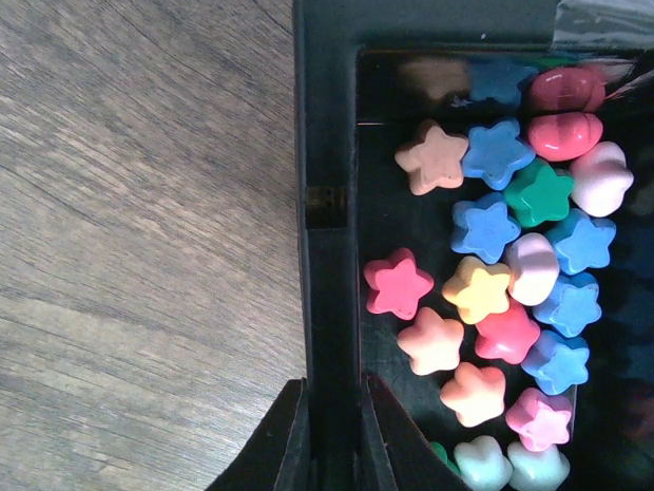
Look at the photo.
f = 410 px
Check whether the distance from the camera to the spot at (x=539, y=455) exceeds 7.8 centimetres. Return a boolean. True
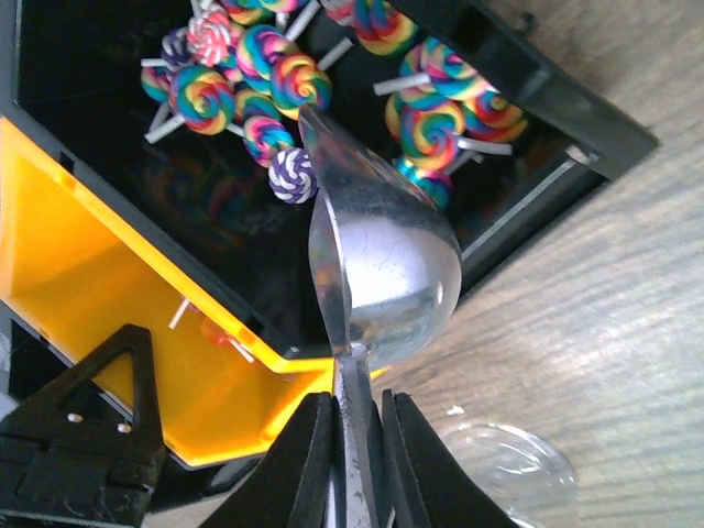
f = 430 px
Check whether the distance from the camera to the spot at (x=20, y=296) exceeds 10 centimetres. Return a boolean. True
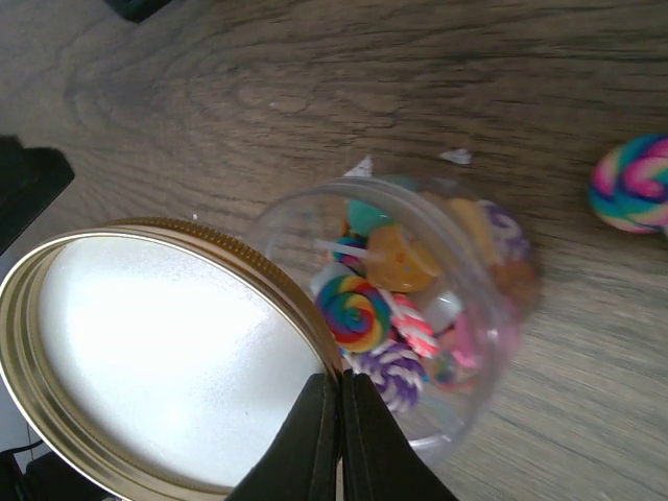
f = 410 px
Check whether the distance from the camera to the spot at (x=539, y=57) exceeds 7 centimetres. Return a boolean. True
